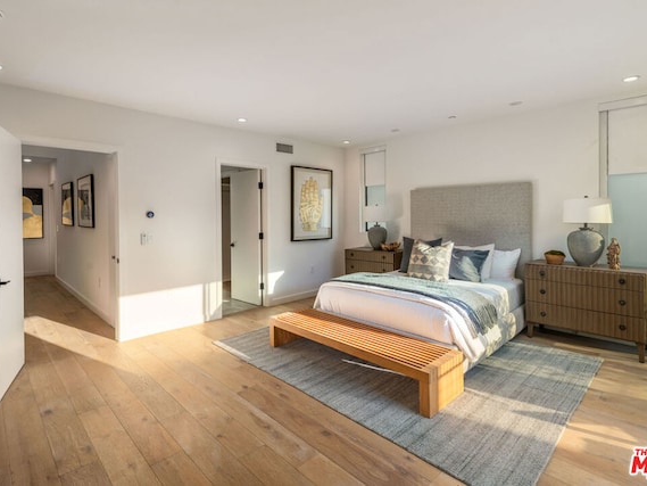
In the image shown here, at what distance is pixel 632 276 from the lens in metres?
3.23

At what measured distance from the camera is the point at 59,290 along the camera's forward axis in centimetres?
648

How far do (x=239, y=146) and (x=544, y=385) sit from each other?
4288 mm

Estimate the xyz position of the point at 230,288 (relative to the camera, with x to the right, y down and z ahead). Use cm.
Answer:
(-172, 84, 665)

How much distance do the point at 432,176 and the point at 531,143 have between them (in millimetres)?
1292

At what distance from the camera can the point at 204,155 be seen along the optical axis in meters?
4.55

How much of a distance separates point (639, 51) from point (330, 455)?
3.58m

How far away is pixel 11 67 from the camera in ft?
9.37

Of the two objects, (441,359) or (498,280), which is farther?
(498,280)

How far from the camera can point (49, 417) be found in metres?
2.44

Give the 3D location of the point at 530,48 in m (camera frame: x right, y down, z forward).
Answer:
(1.50, -1.41, 2.64)

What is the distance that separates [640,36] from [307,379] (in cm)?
346

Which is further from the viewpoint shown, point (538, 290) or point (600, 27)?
point (538, 290)

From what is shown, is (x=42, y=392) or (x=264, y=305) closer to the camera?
(x=42, y=392)

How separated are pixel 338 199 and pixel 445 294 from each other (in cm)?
347

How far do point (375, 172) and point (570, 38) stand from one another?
3559 millimetres

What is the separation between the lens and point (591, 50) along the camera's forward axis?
2.70 meters

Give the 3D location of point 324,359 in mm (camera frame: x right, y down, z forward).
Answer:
(10, 1089, 3399)

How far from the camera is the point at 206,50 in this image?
2.62 meters

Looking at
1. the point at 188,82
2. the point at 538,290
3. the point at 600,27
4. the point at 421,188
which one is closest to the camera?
the point at 600,27

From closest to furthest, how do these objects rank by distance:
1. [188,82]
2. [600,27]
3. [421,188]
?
[600,27]
[188,82]
[421,188]

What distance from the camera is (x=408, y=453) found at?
2049 mm

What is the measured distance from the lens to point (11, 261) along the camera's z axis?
9.69 feet
